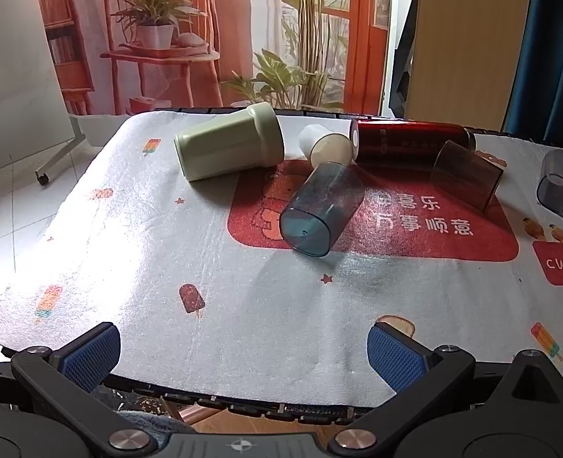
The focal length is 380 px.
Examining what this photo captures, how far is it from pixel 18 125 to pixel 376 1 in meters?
1.553

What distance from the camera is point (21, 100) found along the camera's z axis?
1.357 meters

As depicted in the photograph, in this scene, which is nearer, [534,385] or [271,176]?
[534,385]

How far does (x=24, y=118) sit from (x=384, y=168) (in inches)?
64.01

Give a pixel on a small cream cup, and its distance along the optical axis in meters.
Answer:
(325,144), 0.485 meters

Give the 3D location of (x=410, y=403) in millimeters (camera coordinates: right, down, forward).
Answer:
(28, 36, 73)

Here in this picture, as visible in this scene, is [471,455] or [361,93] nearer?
[471,455]

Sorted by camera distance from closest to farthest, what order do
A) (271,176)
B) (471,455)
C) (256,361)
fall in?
1. (471,455)
2. (256,361)
3. (271,176)

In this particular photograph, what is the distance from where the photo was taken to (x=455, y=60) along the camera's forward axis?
0.788 m

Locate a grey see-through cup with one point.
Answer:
(557, 187)

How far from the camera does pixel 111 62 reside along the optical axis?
3.762 feet

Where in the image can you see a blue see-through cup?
(320, 208)

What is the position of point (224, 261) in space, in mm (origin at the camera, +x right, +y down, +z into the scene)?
(-60, 34, 405)

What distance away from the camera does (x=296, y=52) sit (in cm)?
97.5

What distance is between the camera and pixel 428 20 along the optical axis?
0.794 metres

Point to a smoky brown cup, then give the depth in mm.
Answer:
(465, 179), 455 mm

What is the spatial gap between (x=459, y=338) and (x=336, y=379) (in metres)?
0.132

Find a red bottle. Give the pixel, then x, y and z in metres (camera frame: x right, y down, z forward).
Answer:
(410,137), at (0.184, -0.127, 0.513)

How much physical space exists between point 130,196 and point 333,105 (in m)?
0.726

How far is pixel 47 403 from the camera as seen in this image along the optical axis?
2.55 inches

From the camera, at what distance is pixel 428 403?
0.072m

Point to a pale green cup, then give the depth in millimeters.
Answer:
(231,146), 473 millimeters

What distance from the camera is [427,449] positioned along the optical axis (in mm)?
56
